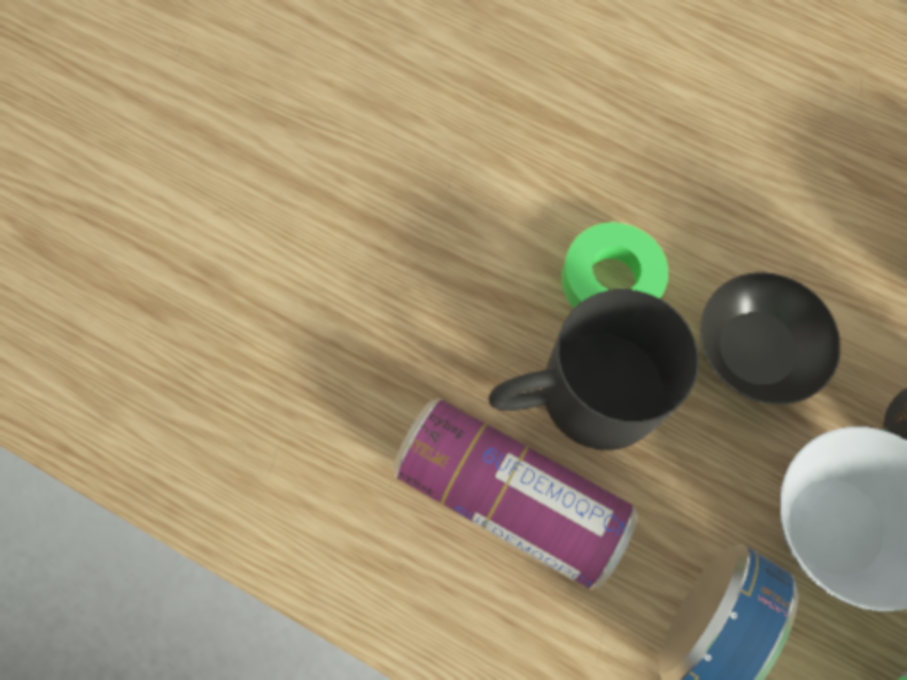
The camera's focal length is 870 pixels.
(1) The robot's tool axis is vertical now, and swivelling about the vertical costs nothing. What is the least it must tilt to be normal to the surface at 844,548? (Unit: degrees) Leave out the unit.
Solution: 0
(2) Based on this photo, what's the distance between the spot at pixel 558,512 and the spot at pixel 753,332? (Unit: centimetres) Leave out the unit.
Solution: 19.0
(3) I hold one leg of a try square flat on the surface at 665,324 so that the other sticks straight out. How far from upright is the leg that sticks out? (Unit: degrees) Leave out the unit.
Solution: 90
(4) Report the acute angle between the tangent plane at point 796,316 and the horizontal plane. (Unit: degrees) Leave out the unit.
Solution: 42
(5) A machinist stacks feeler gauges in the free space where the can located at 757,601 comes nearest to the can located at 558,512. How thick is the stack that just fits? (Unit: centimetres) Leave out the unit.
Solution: 4.7
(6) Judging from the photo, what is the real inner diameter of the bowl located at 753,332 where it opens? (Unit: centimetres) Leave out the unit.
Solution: 8.5
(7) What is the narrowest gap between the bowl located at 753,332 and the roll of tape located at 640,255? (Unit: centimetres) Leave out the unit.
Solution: 2.7
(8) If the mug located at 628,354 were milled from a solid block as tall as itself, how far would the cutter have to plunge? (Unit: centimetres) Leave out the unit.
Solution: 7.0
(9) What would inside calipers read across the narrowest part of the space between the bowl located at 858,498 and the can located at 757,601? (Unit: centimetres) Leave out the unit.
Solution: 0.9
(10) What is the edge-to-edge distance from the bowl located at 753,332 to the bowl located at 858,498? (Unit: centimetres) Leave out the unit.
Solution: 3.0
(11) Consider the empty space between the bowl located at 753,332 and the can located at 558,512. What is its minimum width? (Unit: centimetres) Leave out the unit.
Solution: 9.6
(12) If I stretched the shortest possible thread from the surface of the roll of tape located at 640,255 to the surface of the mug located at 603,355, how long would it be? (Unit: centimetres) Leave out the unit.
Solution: 0.5
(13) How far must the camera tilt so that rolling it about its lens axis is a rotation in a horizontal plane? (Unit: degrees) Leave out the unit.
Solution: 20
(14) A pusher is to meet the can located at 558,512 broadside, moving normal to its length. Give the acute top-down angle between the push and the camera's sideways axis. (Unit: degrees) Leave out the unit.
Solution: 65
